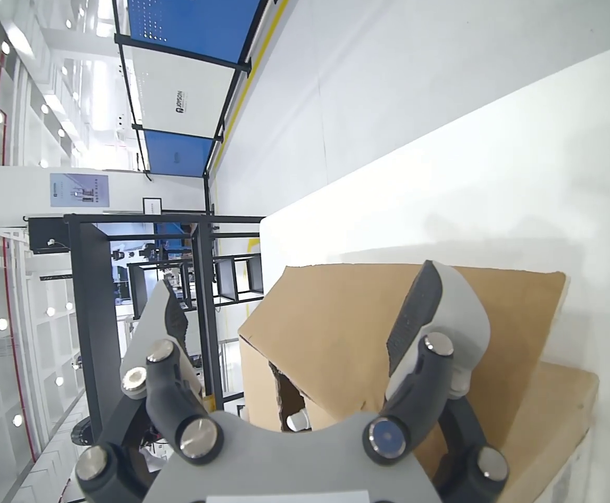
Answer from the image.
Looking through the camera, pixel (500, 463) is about 61mm away.
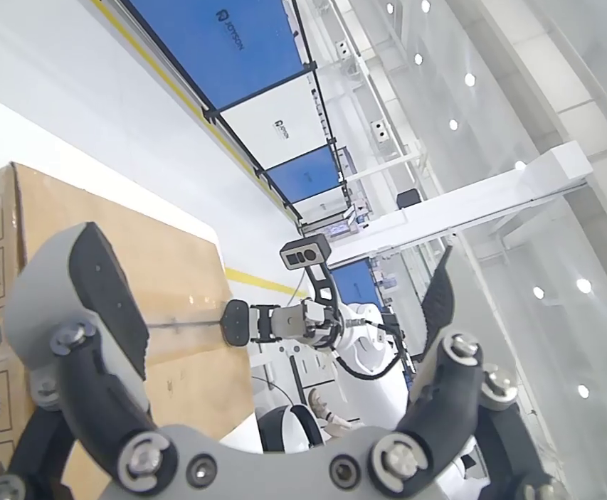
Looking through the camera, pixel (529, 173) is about 4807mm away.
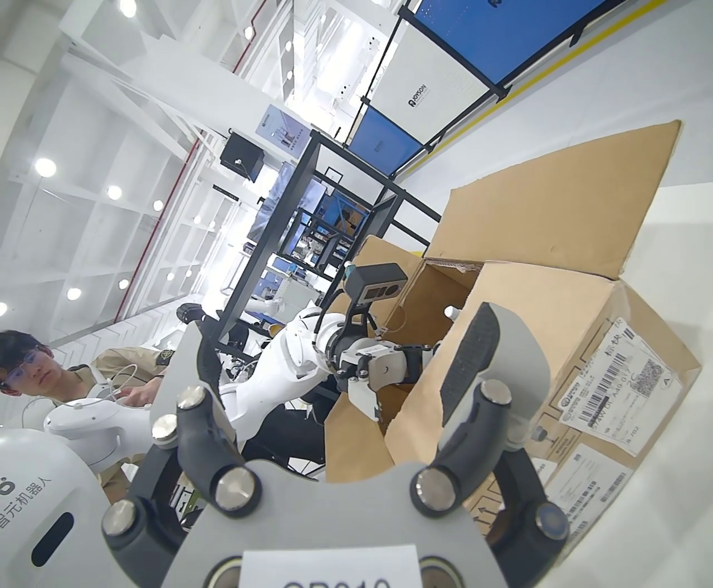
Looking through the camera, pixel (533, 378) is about 75mm away.
